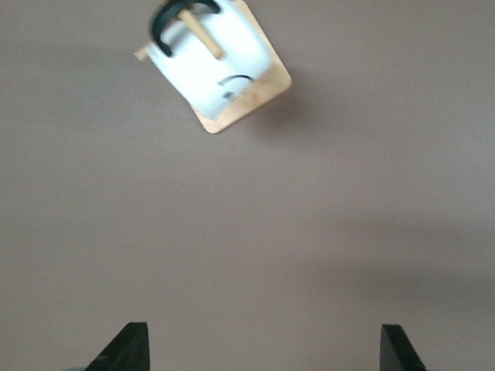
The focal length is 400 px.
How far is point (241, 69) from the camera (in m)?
0.368
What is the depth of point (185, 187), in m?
0.660
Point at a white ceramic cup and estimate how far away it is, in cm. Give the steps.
Position in the image: (210, 82)
Opposite edges: (170, 81), (242, 15)
Size in the image = sqrt((242 - 170)^2 + (81 - 15)^2) = 98 px
True size: about 8.8 cm
Distance from the camera = focal length * true size / size in the image = 400 * 8.8 / 98 = 35.9 cm
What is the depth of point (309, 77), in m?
0.638
